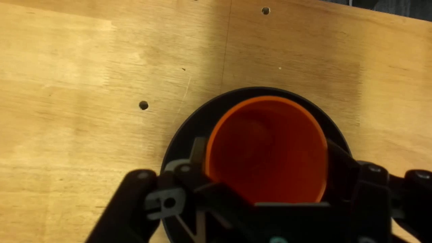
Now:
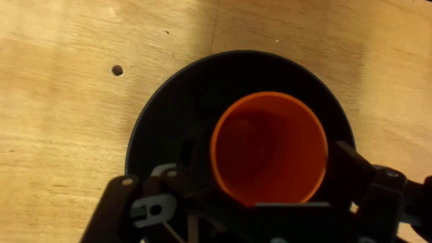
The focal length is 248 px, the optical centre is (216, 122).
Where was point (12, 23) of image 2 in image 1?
[57, 73]
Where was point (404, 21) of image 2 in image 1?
[396, 39]
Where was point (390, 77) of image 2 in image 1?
[387, 92]
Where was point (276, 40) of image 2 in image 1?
[279, 68]
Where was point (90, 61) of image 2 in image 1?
[121, 99]
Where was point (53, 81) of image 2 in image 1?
[92, 118]
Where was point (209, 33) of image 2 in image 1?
[219, 66]
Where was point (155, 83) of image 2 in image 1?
[176, 114]
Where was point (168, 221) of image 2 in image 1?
on the gripper
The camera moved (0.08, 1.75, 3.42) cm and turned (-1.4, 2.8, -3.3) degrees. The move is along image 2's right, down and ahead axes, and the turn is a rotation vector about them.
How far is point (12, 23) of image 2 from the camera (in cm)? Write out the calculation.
Match in image 1: (57, 73)
Lens distortion: small
Without the rotation = (57, 73) rotated by (1.4, -2.8, 3.3) degrees = (42, 55)
Disparity in y = 55 − 23 = 32 px
Pixels from centre = 55 − 122 = -67 px
Depth = (focal length × move down − pixels from centre × move ahead) ÷ disparity = (248 × 1.75 − (-67) × 3.42) ÷ 32 = (434 − (-229.14)) ÷ 32 = 663.14 ÷ 32 = 20.7 cm
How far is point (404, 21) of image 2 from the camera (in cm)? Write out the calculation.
Match in image 1: (396, 39)
Lens distortion: small
Without the rotation = (396, 39) rotated by (1.4, -2.8, 3.3) degrees = (384, 45)
Disparity in y = 45 − 21 = 24 px
Pixels from centre = 45 − 122 = -77 px
Depth = (focal length × move down − pixels from centre × move ahead) ÷ disparity = (248 × 1.75 − (-77) × 3.42) ÷ 24 = (434 − (-263.34)) ÷ 24 = 697.34 ÷ 24 = 29.1 cm
